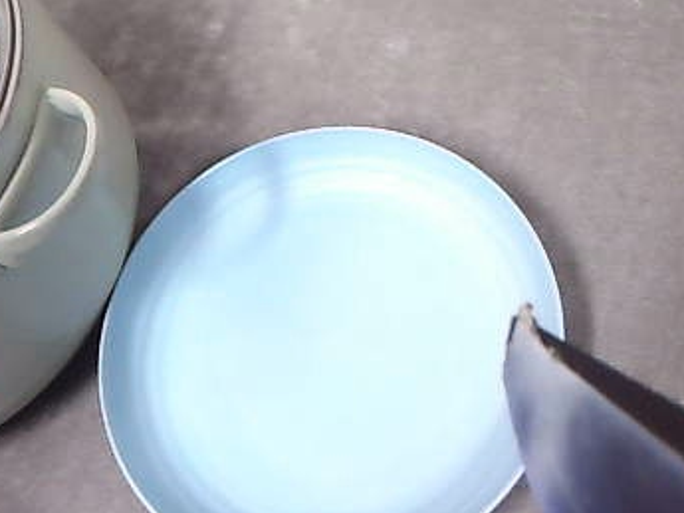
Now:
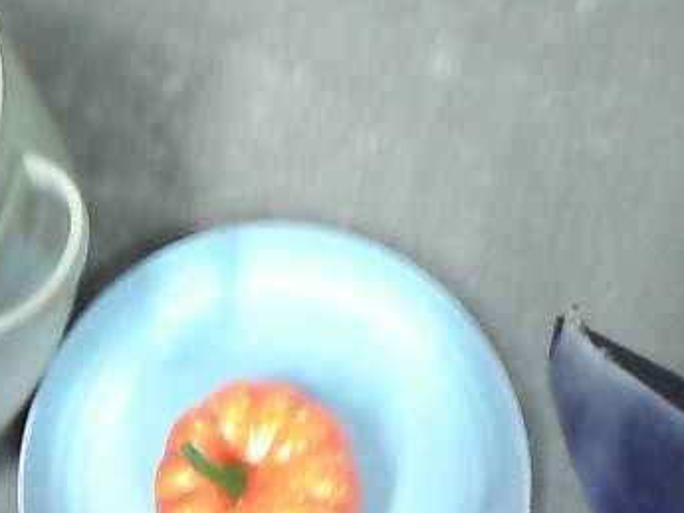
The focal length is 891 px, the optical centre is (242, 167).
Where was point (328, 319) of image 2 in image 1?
[369, 208]
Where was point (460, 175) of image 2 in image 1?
[491, 57]
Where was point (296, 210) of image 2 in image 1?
[335, 117]
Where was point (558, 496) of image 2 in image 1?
[607, 338]
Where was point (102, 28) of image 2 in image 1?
out of view
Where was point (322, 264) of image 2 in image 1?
[357, 158]
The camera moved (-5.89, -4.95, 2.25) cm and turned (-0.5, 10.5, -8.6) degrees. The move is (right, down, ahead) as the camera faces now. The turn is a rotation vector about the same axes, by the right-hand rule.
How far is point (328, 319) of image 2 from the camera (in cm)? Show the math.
Same point in image 1: (369, 208)
Lens distortion: small
With the camera's turn undone = (369, 208) rotated by (0.5, -10.5, 8.6) degrees = (199, 206)
Shift in x = 199 - 328 = -129 px
Pixels from centre = 199 - 242 = -43 px
Depth = (focal length · move right - pixels from centre · move ahead) / shift = (891 · (-5.89) - (-43) · 2.25) / (-129) = (-5247.99 - (-96.75)) / (-129) = -5151.24 / (-129) = 39.9 cm
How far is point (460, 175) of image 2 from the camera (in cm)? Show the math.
Same point in image 1: (491, 57)
Lens distortion: small
With the camera's turn undone = (491, 57) rotated by (0.5, -10.5, 8.6) degrees = (336, 78)
Shift in x = 336 - 460 = -124 px
Pixels from centre = 336 - 242 = 94 px
Depth = (focal length · move right - pixels from centre · move ahead) / shift = (891 · (-5.89) - 94 · 2.25) / (-124) = (-5247.99 - 211.5) / (-124) = -5459.49 / (-124) = 44.0 cm
